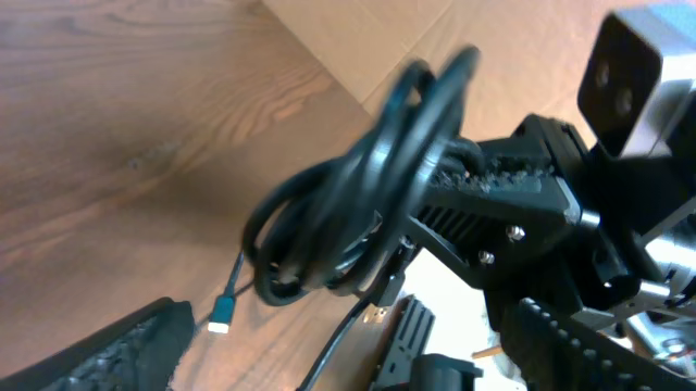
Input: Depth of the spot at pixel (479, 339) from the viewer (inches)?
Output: 27.3 in.
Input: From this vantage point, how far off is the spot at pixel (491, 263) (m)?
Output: 0.162 m.
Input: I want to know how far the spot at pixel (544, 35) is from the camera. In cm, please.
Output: 68.0 cm.
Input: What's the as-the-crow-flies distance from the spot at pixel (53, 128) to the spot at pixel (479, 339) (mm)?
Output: 762 mm.
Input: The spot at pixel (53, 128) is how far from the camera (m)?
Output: 0.422 m.
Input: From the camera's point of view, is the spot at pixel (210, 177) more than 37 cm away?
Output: Yes.
